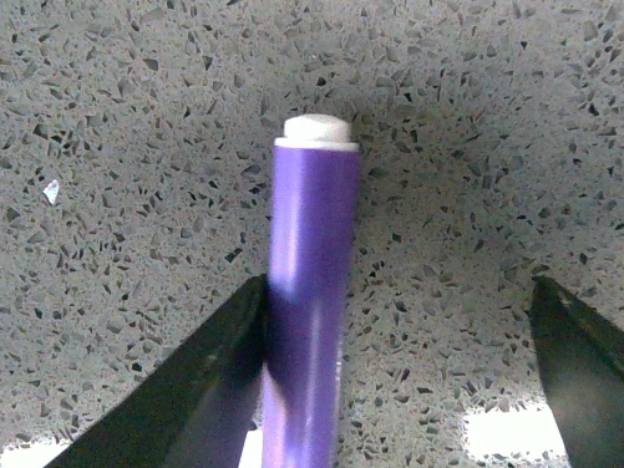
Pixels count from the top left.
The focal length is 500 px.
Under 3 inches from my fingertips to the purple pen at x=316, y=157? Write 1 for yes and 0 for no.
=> 1
